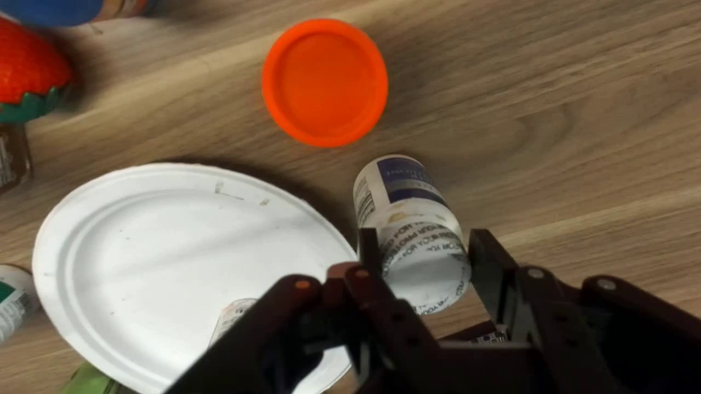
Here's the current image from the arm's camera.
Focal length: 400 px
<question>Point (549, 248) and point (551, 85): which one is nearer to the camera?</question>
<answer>point (551, 85)</answer>
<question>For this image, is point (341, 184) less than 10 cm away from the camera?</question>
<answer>no</answer>
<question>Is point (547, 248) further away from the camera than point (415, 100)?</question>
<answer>yes</answer>
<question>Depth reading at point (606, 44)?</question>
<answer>20.4 cm</answer>
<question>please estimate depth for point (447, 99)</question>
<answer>21.8 cm</answer>
